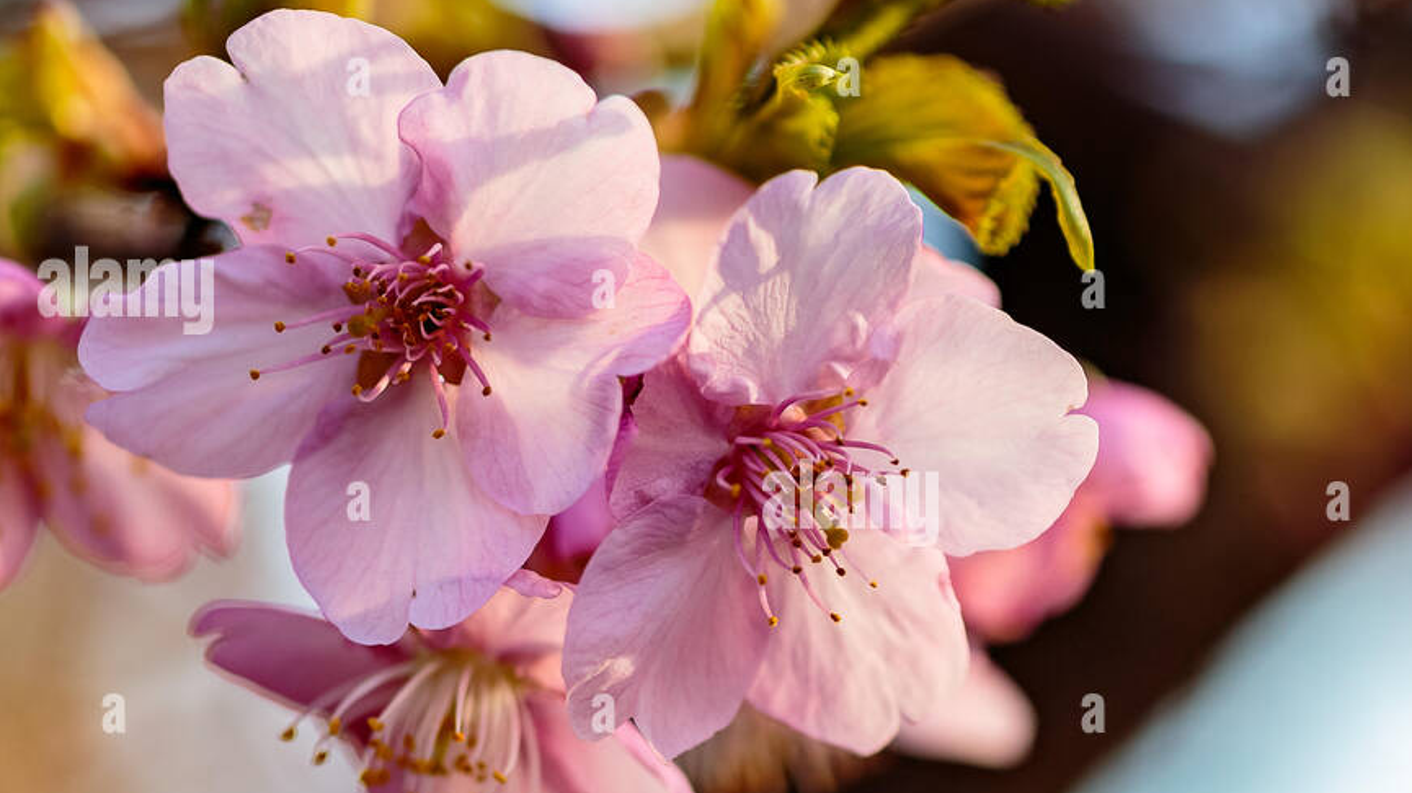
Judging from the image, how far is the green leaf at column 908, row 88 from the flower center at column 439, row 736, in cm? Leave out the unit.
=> 4.6
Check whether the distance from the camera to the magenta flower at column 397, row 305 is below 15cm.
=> Yes.
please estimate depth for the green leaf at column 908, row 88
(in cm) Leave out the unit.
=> 9.8
